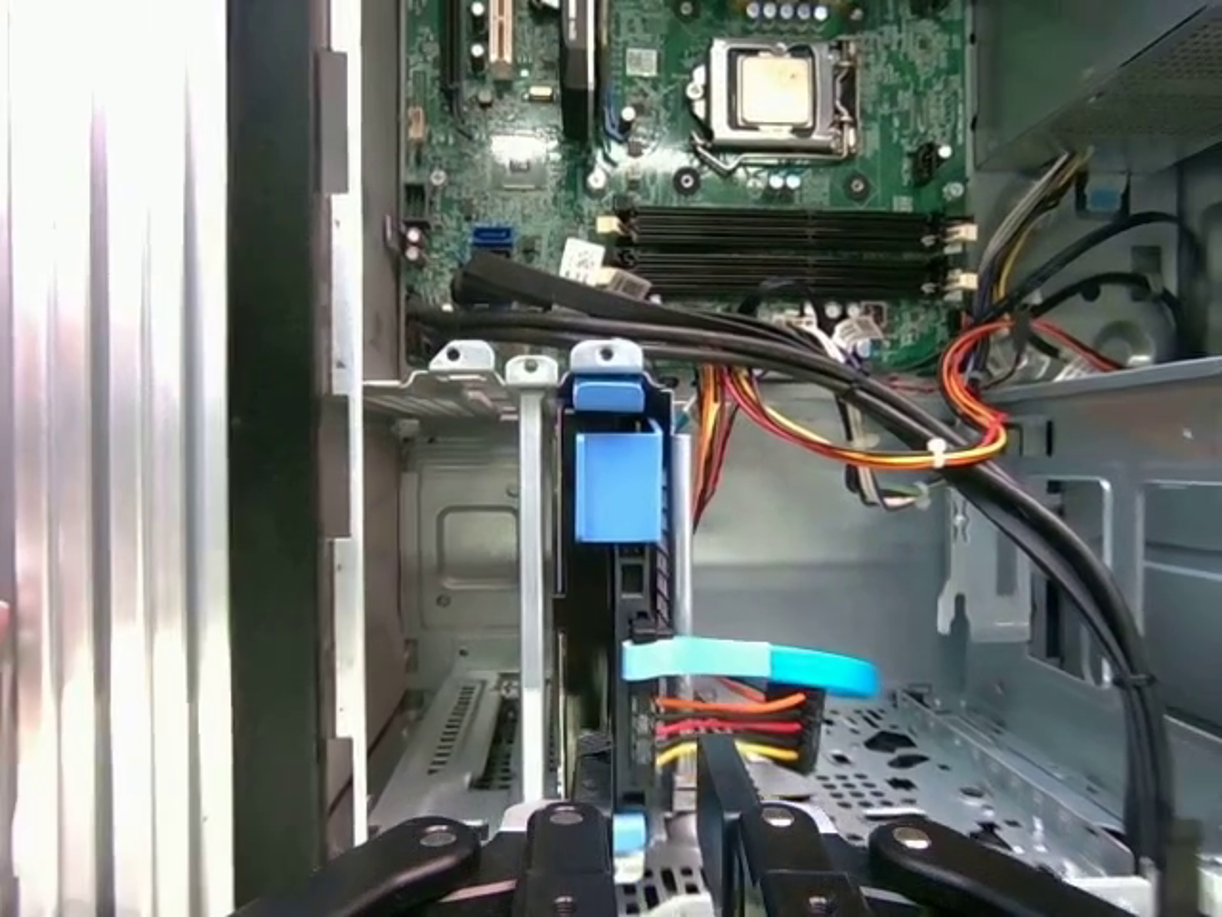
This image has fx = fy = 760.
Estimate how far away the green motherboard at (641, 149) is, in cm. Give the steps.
Physical span ≈ 24.6 cm
Edge pixels: (401, 149), (965, 149)
Span in pixels = 965 - 401 = 564 px
Distance = focal length × physical span / span in pixels = 760 × 24.6 / 564 = 33.1 cm
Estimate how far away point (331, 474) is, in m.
0.165
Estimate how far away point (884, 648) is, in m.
0.348
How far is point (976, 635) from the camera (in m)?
0.290
